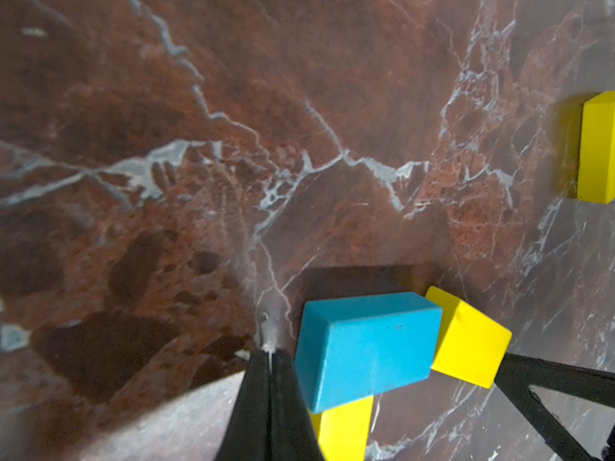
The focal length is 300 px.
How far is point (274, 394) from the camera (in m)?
0.076
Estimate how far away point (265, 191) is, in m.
0.093
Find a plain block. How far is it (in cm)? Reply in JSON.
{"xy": [473, 338], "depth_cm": 13.8}
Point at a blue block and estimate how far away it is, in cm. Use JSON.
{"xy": [367, 340], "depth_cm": 10.4}
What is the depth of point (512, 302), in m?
0.184
